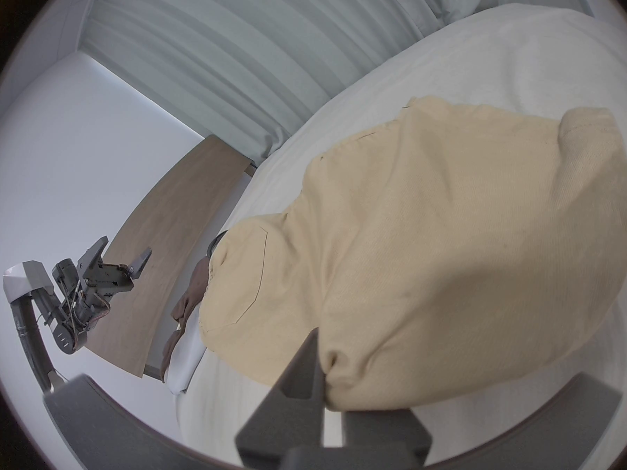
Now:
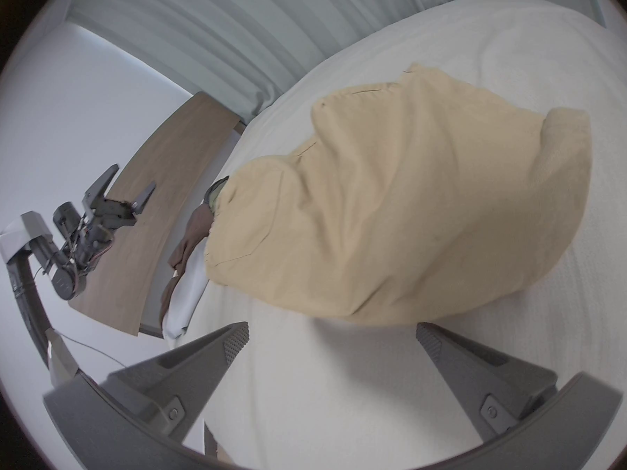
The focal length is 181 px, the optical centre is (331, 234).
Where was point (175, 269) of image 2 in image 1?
[178, 322]
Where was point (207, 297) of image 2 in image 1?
[204, 368]
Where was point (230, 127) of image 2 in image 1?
[241, 170]
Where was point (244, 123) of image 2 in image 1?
[254, 166]
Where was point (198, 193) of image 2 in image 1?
[208, 237]
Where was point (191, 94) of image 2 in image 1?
[202, 137]
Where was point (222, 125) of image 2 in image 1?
[233, 167]
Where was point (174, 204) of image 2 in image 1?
[183, 248]
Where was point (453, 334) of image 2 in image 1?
on the gripper
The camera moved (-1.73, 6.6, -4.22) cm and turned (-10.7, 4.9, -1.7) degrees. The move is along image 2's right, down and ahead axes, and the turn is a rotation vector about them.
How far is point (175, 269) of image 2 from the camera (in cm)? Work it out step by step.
Same point in image 1: (178, 322)
Lens distortion: too large to triangulate
Estimated depth ≈ 47.3 cm
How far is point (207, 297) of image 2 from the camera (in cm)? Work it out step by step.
Same point in image 1: (204, 368)
Lens distortion: too large to triangulate
Estimated depth ≈ 30.1 cm
